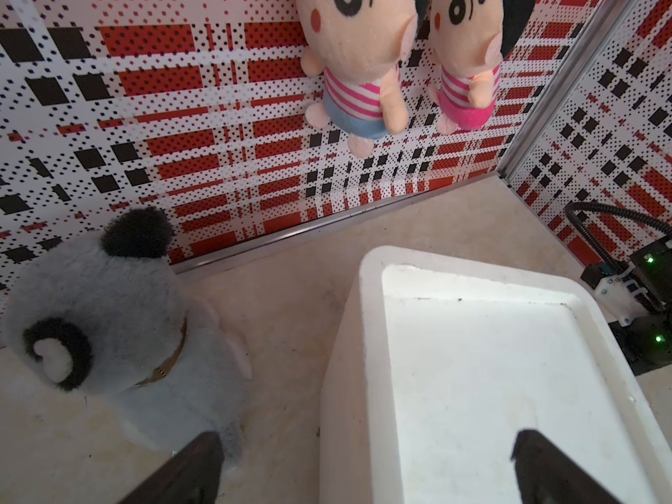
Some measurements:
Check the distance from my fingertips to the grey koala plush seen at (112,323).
Around 20.9 cm, I'd say.
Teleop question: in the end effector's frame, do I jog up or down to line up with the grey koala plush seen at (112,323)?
You'd move down.
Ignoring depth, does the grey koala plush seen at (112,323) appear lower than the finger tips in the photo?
No.
